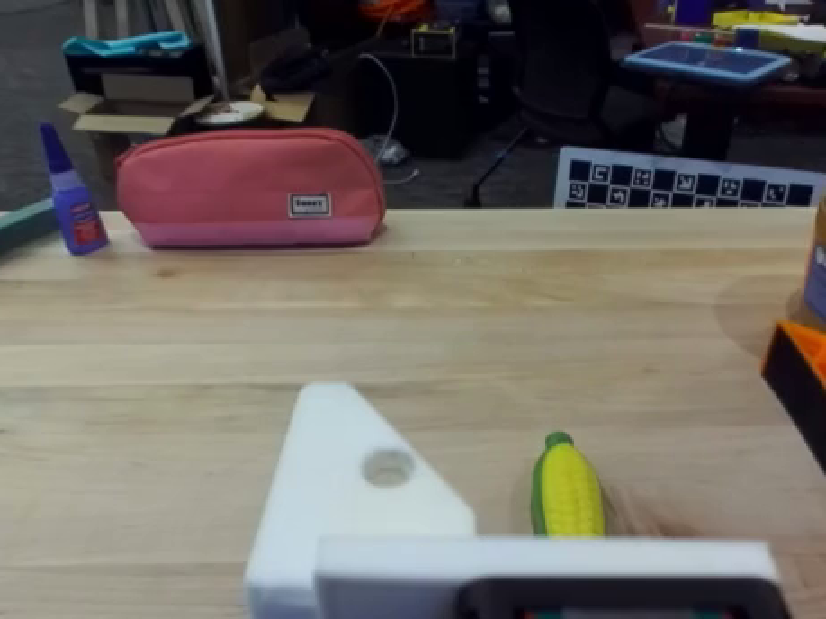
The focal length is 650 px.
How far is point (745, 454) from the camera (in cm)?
39.2
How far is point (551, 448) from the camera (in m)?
0.353
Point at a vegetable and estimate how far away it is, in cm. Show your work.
Pixel: (567, 486)
Endpoints: (531, 484), (598, 484)
Apparent size = 598 - 531 = 67 px
Physical size ≈ 3.4 cm
Depth = focal length × physical size / apparent size = 650 × 3.4 / 67 = 33.0 cm
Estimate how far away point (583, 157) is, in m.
1.681
